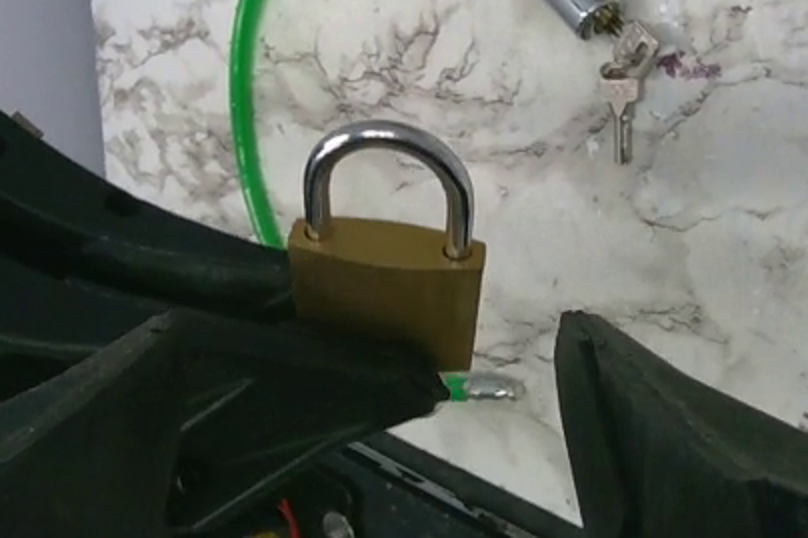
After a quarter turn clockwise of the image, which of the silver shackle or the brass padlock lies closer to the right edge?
the silver shackle
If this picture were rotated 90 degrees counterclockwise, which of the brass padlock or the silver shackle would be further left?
the silver shackle
